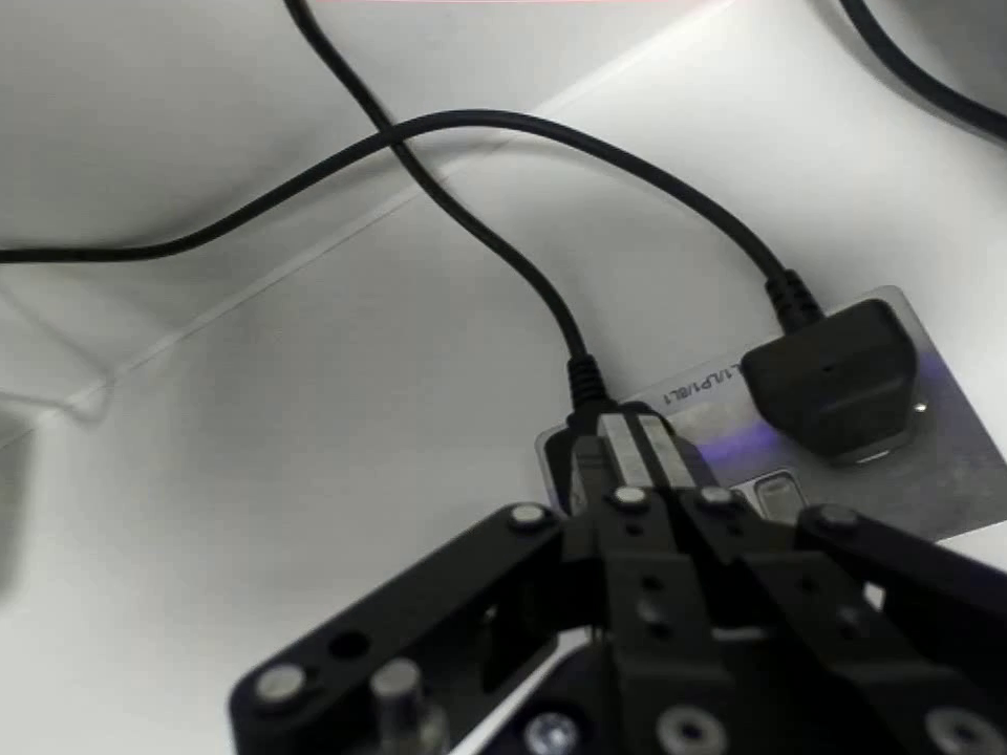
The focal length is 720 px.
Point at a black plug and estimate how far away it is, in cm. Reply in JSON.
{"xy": [829, 375], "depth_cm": 22.7}
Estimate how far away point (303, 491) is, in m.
0.362
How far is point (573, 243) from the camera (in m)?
0.325
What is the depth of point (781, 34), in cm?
30.6
